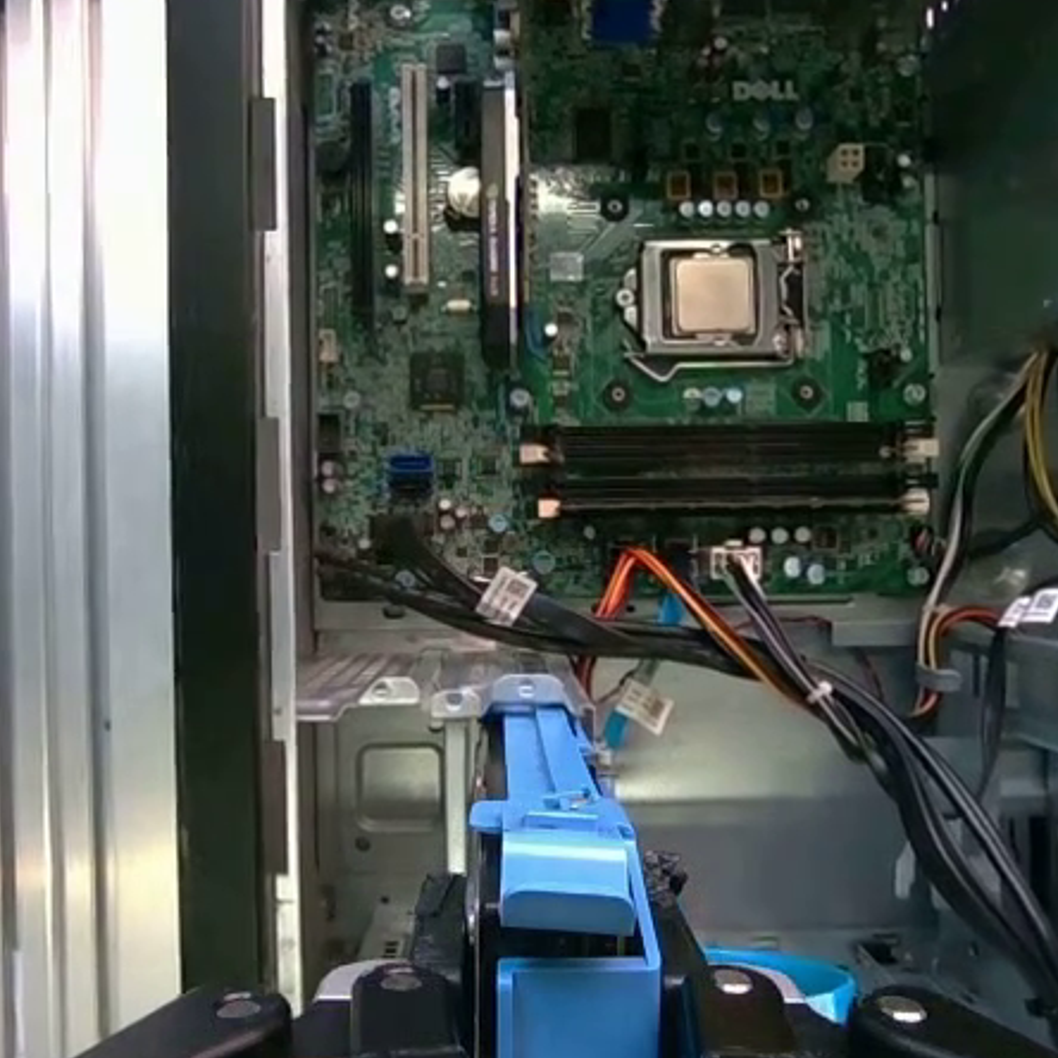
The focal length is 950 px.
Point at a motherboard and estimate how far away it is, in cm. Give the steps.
Location: (620, 220)
Endpoints: (314, 287), (924, 281)
Size in the image = sqrt((924 - 314)^2 + (287 - 281)^2) = 610 px
True size ≈ 24.2 cm
Depth = focal length * true size / size in the image = 950 * 24.2 / 610 = 37.7 cm
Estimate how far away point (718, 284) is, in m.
0.369
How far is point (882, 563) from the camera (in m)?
0.373
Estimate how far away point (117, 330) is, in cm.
39.0
